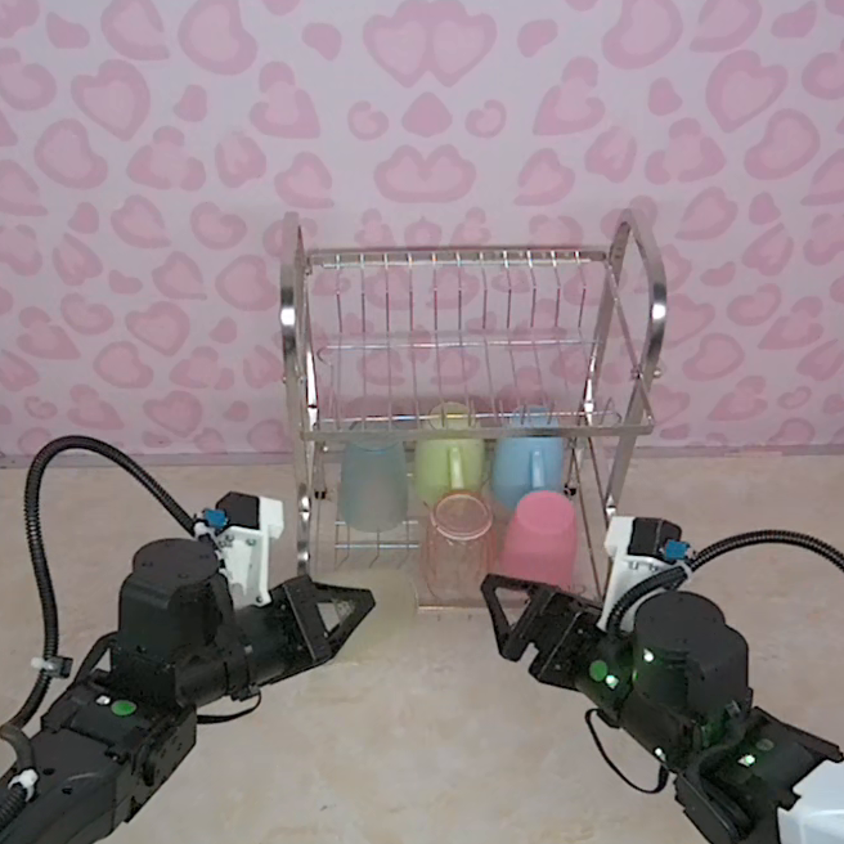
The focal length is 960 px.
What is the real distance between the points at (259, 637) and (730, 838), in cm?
34.1
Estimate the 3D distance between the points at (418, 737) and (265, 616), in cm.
32.8
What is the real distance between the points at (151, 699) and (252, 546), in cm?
15.2
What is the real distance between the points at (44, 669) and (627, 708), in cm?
41.0
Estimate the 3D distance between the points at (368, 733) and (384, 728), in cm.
1.7
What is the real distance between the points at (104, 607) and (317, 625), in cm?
45.7
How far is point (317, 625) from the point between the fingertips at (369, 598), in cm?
9.1
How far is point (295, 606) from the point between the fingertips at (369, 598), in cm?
11.0
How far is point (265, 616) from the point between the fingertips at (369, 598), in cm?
11.2
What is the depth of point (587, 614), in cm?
70.6
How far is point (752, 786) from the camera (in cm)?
59.4
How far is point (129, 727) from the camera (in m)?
0.599
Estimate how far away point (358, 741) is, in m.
0.980
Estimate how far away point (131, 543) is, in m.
1.152
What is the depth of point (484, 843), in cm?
91.1
